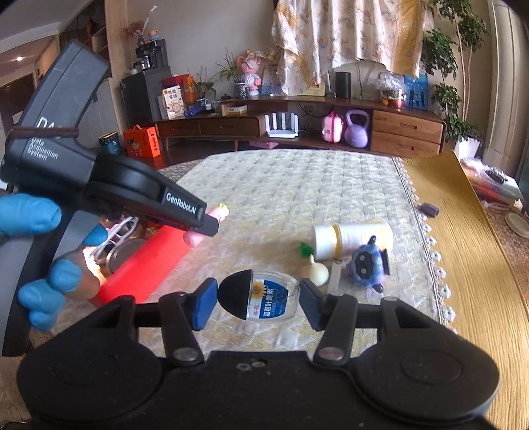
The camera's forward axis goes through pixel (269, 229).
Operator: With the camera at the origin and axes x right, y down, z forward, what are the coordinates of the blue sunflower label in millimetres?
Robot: (5, 39, 129)
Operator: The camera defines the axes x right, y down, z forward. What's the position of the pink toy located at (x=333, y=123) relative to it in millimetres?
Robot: (507, -704, 1540)
